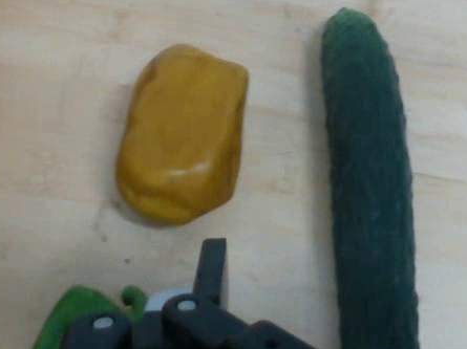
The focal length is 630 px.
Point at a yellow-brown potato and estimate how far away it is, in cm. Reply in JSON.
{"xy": [182, 136], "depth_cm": 28.4}
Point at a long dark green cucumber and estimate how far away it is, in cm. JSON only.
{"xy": [370, 173], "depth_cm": 29.7}
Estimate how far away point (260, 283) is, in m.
0.310
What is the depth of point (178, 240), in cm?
31.5
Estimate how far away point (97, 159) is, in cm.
33.0
